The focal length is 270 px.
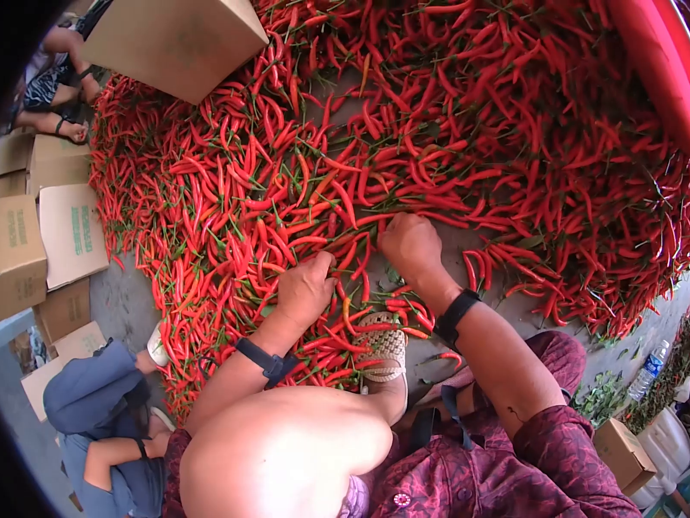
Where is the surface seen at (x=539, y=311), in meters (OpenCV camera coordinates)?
(0.368, 0.100, 0.399)

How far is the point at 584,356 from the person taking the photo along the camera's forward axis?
0.288 m

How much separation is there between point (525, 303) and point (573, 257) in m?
0.129

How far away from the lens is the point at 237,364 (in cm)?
31.9

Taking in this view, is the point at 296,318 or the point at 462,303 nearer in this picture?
the point at 462,303

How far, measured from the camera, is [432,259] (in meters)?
0.327

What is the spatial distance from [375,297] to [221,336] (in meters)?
0.296

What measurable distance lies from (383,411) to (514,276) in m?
0.311

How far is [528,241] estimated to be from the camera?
1.144 ft

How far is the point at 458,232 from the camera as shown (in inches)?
16.04

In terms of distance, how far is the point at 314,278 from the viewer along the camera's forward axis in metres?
0.378

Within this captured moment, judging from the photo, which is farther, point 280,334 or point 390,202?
point 390,202

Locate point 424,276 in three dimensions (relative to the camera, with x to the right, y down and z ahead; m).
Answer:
(0.098, 0.021, 0.320)

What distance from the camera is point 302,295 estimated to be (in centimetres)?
37.4

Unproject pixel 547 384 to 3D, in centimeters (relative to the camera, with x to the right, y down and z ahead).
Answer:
(20.5, 13.1, 19.2)

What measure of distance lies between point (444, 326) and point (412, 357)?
0.195 m

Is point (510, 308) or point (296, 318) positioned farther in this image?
point (510, 308)

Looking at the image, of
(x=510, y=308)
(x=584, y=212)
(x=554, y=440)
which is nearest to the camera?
(x=554, y=440)

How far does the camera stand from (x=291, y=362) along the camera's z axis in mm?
398

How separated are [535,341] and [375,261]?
12.98 inches

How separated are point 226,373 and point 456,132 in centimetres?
47.4

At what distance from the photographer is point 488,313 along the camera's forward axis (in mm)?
270

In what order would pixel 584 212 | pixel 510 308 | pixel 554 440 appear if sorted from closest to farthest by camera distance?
pixel 554 440, pixel 584 212, pixel 510 308
